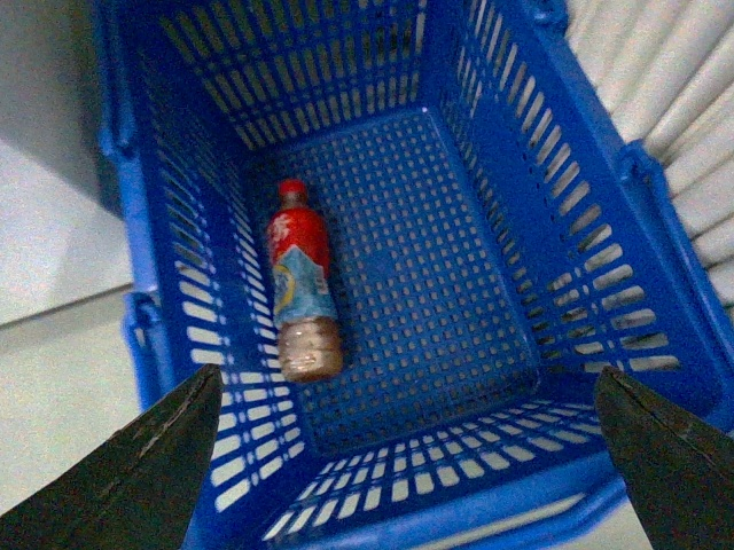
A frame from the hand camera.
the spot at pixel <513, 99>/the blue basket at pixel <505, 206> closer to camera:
the spot at pixel <513, 99>
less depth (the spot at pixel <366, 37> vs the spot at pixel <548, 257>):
the spot at pixel <548, 257>
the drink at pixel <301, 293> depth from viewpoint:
46.6 cm
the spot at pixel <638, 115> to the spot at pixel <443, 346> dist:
28.9 cm
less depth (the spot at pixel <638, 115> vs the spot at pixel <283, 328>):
the spot at pixel <638, 115>
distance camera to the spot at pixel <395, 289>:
52.2 cm
